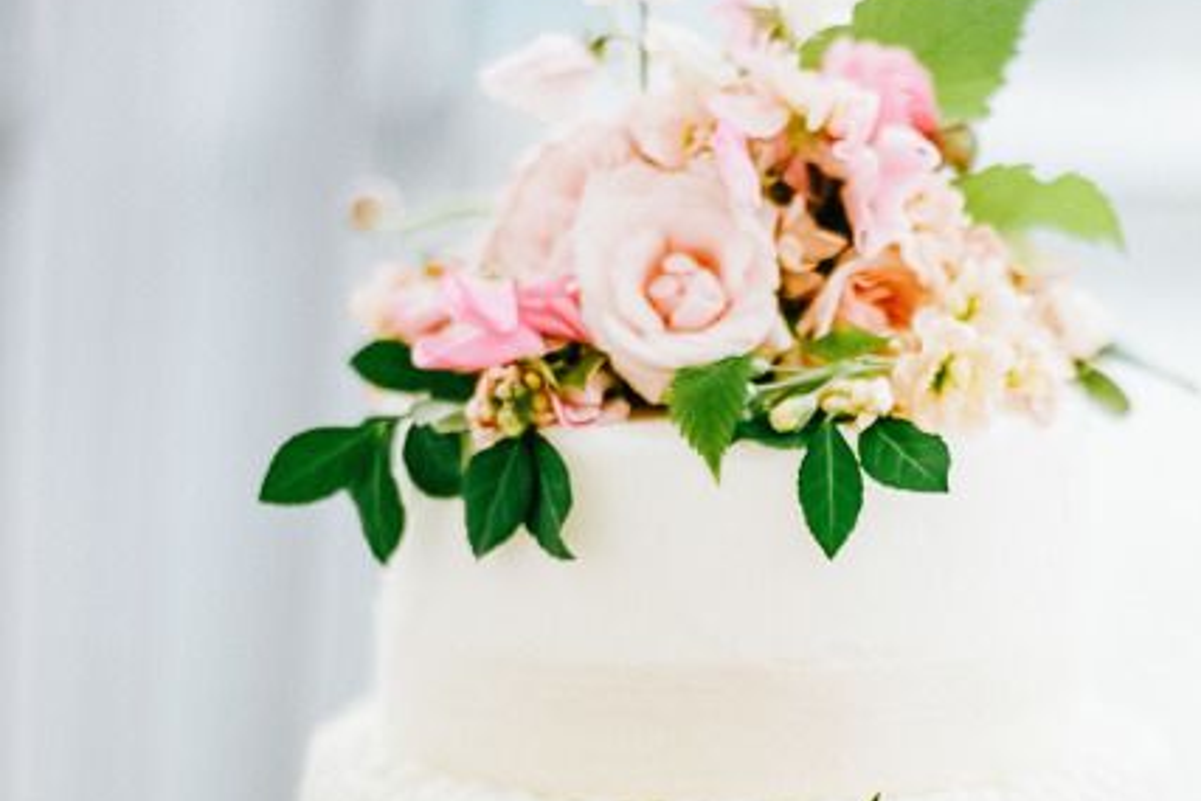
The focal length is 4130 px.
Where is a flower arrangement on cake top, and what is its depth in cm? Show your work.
Location: (727, 245)
Edges: (271, 465), (1081, 178)
Apparent span = sqrt((1081 - 271)**2 + (465 - 178)**2) = 859 px
Actual span ~ 24.3 cm
Distance from the camera = focal length * actual span / apparent span = 4130 * 24.3 / 859 = 116.8 cm
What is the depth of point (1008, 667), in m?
1.19
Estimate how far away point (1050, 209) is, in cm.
121.9
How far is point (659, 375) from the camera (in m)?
1.17
